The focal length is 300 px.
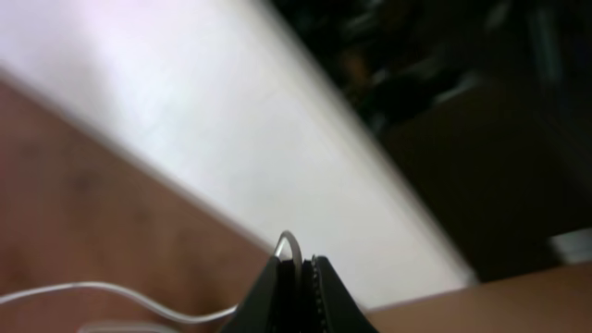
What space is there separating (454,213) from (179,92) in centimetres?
77.2

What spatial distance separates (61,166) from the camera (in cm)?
47.8

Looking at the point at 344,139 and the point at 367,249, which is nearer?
the point at 344,139

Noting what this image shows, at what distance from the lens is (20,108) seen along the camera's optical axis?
0.47 meters

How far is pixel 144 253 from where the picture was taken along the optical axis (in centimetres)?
53.1

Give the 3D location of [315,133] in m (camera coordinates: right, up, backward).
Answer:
(0.031, 0.059, -0.534)

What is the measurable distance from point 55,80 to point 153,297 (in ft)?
1.28

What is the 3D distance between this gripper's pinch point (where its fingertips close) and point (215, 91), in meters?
0.44

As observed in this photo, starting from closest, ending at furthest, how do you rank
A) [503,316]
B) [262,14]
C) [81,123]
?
1. [262,14]
2. [81,123]
3. [503,316]

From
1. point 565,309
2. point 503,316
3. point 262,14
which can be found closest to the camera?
point 262,14

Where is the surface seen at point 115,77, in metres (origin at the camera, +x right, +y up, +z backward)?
(-0.289, 0.141, -0.469)

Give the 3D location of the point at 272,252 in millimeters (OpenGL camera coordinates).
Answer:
(-70, -233, -812)

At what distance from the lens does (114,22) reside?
41.1cm

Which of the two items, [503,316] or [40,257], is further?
[503,316]

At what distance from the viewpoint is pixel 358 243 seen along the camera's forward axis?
78.5cm

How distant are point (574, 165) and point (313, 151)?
72.0cm

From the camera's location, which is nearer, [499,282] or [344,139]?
[344,139]

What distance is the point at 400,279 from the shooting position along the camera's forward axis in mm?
923

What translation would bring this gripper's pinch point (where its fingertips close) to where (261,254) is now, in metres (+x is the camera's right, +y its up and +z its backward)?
(-0.095, -0.193, -0.679)

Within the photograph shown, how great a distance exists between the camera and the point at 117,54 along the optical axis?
1.450 feet

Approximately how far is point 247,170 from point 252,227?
0.20 meters

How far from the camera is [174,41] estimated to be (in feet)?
1.40

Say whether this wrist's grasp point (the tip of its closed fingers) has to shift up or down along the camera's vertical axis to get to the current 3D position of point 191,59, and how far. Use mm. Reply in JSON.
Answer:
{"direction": "up", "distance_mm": 193}

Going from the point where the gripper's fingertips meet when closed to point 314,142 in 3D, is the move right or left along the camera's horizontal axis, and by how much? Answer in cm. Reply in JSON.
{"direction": "right", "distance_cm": 2.9}

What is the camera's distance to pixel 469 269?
0.93 meters

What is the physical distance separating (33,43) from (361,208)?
2.113 feet

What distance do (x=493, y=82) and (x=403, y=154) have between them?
28.8cm
